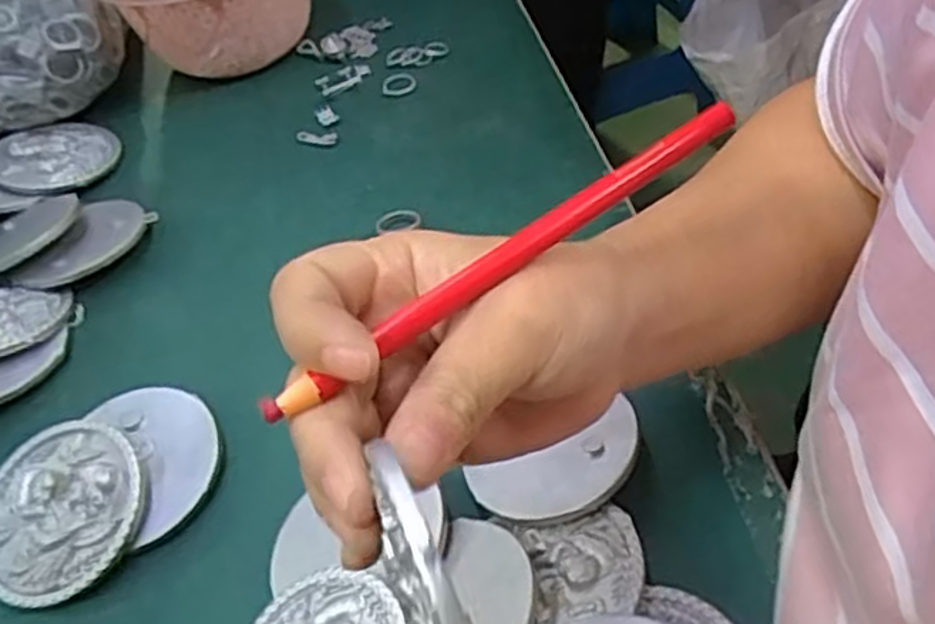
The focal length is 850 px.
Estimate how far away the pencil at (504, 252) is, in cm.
24.6
